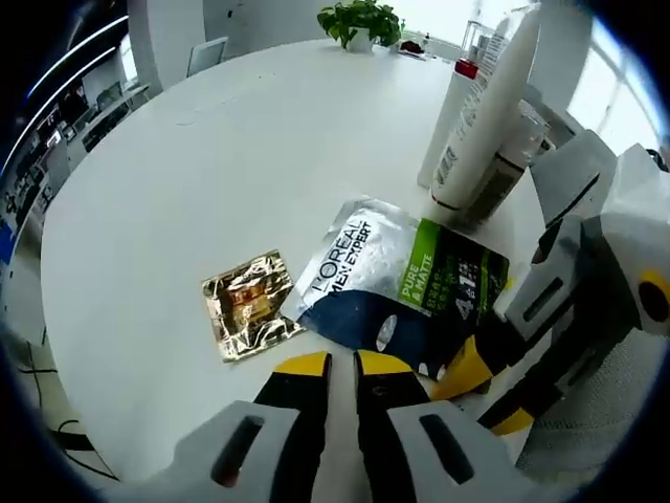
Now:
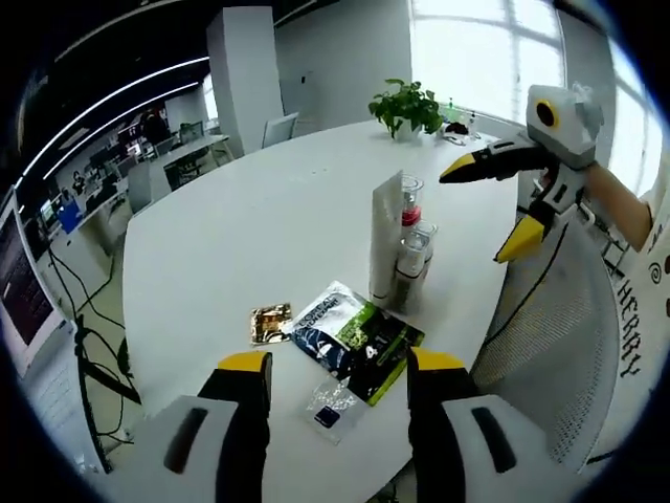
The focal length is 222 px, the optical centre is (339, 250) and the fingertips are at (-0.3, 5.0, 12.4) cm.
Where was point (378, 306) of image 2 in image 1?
[442, 224]
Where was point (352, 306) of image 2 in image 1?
[400, 232]
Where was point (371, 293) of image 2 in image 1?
[436, 203]
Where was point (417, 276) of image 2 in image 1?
[526, 167]
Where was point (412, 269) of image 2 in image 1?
[524, 157]
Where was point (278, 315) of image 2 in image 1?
[261, 281]
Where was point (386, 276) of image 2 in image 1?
[481, 169]
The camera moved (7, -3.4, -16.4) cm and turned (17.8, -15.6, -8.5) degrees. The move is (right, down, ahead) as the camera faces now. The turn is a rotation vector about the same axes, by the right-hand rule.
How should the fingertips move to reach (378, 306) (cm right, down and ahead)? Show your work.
Same point in image 1: (442, 224)
Lens distortion: small
With the camera's turn undone = (442, 224) rotated by (-17.8, 15.6, 8.5) degrees = (531, 320)
Shift in x = 531 - 378 = 153 px
Pixels from centre = 531 - 339 = 192 px
Depth = (focal length * move right - pixels from centre * move ahead) / shift = (222 * 7 - 192 * (-16.4)) / 153 = (1554 - (-3148.8)) / 153 = 4702.8 / 153 = 30.7 cm
Right of the camera: about 5.5 cm
Down from the camera: about 8.0 cm
From the fingertips = (right, down, depth) - fingertips = (5.5, 8.0, 30.7) - (-0.3, 5.0, 12.4) = (5.8, 3.0, 18.3) cm
Between the fingers? no
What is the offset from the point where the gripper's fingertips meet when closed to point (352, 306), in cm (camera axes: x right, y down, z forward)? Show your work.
Same point in image 1: (400, 232)
Lens distortion: small
With the camera's turn undone = (400, 232) rotated by (-17.8, 15.6, 8.5) degrees = (473, 320)
Shift in x = 473 - 352 = 121 px
Pixels from centre = 473 - 339 = 134 px
Depth = (focal length * move right - pixels from centre * move ahead) / shift = (222 * 7 - 134 * (-16.4)) / 121 = (1554 - (-2197.6)) / 121 = 3751.6 / 121 = 31.0 cm
Right of the camera: about 1.8 cm
Down from the camera: about 8.0 cm
From the fingertips = (right, down, depth) - fingertips = (1.8, 8.0, 31.0) - (-0.3, 5.0, 12.4) = (2.1, 3.0, 18.6) cm
Between the fingers? no
